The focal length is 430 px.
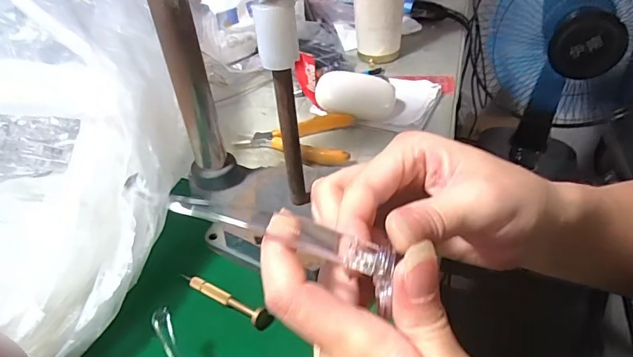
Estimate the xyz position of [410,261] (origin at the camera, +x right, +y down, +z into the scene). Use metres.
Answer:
(0.033, 0.029, 0.154)

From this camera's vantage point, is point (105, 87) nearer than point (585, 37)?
Yes

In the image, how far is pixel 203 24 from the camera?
0.650 m

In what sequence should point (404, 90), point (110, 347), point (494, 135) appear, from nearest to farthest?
point (110, 347) < point (404, 90) < point (494, 135)

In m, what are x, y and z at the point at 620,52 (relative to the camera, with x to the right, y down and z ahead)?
(0.447, -0.186, 0.638)

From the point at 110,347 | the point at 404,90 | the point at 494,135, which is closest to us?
the point at 110,347

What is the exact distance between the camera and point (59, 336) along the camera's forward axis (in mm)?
290

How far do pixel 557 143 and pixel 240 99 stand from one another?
2.440 feet

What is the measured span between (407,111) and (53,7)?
1.273 ft

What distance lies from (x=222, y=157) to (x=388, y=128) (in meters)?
0.216

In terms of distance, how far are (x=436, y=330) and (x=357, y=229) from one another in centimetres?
4.8

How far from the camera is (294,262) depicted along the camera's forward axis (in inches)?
6.62

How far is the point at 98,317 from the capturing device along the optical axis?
0.973ft

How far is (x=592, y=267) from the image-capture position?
0.265 m

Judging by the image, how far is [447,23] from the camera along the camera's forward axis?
0.763 m

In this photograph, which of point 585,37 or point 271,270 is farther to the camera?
point 585,37

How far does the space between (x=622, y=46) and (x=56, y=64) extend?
0.725 metres

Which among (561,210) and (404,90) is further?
(404,90)

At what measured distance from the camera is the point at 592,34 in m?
0.638

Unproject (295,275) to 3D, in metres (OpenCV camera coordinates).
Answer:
(-0.008, 0.037, 0.165)

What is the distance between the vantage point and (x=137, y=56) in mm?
398

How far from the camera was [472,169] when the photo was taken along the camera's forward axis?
19.9 cm
